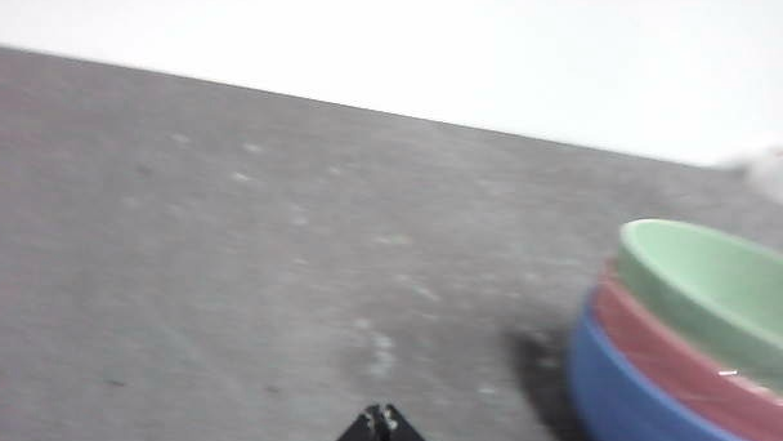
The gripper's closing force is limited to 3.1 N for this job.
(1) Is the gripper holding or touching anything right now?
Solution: No, nothing that can be seen.
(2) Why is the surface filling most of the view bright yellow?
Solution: It isn't yellow; it's grey.
(3) Which one is less far from the gripper tips: the red bowl at (680, 364) or the green bowl at (714, 283)?
Solution: the red bowl
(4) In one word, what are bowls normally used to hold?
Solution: Food
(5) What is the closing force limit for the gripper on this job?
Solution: The closing force limit is 3.1 N.
